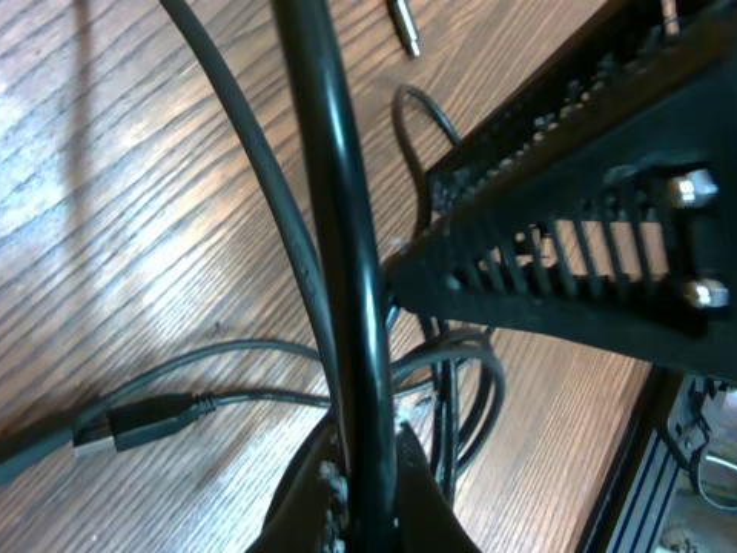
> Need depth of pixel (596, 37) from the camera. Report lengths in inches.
Maybe 4.8 inches.
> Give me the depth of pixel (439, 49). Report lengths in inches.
Close to 10.8 inches.
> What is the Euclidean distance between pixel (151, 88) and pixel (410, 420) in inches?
They're about 7.3 inches apart.
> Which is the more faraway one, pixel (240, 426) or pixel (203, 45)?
It's pixel (240, 426).
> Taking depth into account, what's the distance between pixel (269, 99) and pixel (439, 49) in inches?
They're about 4.4 inches apart.
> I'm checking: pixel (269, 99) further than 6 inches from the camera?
yes
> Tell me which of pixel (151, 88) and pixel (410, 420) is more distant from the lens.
Pixel (410, 420) is deeper.
